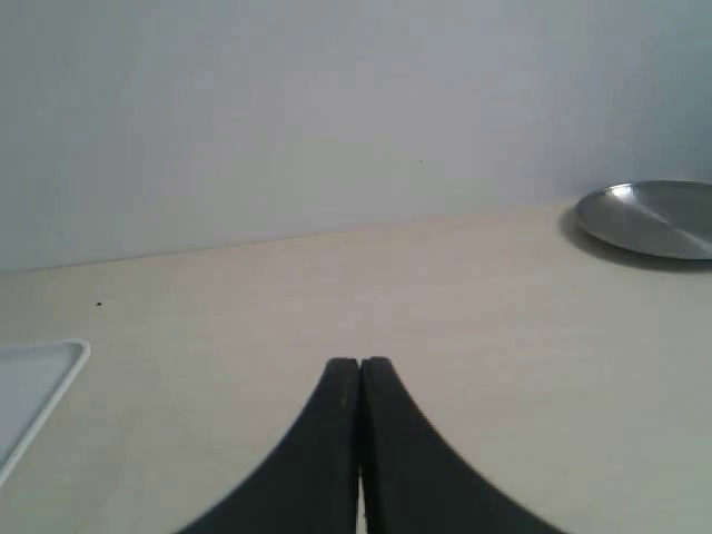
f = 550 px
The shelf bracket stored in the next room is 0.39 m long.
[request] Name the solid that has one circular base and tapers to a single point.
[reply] A cone
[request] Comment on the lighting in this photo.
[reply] The lighting is soft and rather dim, with a bright highlight on the shiny metal.
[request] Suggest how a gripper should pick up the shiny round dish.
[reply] Pinch its rim and keep it level.
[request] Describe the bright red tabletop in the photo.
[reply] It's pale beige, not red.
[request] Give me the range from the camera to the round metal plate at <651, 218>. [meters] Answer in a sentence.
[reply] The round metal plate at <651, 218> lies at roughly 0.617 m from the camera.
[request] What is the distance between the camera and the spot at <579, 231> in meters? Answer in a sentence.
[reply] The camera sees the spot at <579, 231> at a depth of 0.611 m.
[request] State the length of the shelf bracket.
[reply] The shelf bracket is 0.39 m long.
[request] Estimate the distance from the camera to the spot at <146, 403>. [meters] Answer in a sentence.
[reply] In camera coordinates, the spot at <146, 403> has a depth of 0.435 m.
